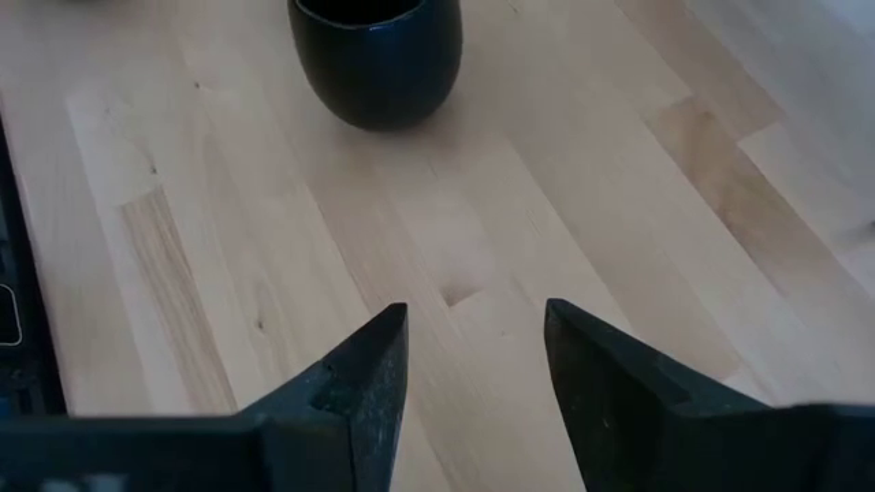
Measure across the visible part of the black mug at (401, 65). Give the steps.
Real size ≈ 9.5 cm
Endpoints: (304, 65), (458, 65)
Apparent size = 458 − 304 = 154 px
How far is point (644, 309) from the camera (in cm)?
27.7
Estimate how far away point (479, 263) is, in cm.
28.9
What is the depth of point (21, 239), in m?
0.305
